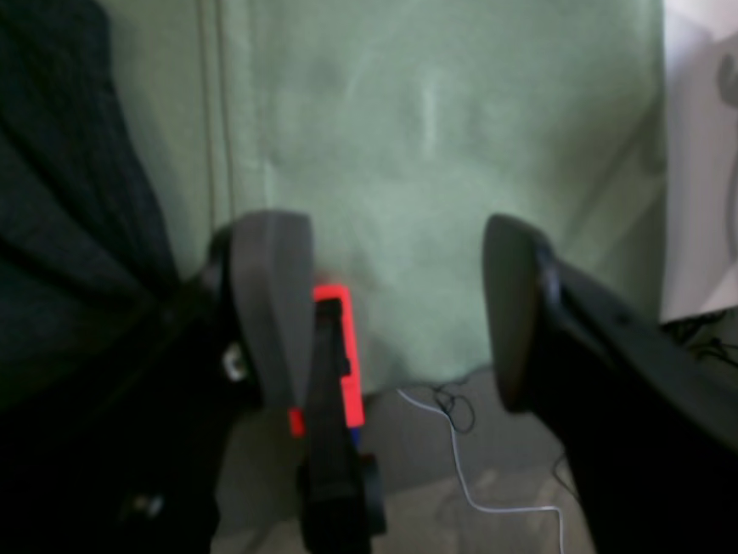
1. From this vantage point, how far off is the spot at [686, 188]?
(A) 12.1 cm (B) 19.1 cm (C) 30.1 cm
(B)
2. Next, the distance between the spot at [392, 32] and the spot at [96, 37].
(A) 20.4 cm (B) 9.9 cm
(B)
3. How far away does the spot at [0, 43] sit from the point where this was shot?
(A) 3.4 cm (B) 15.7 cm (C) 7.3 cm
(B)
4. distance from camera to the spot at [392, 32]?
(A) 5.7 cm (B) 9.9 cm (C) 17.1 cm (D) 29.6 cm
(C)
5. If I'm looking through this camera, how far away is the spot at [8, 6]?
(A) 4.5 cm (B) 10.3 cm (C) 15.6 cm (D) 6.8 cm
(C)
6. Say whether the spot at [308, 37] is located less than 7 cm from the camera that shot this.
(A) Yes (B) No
(B)
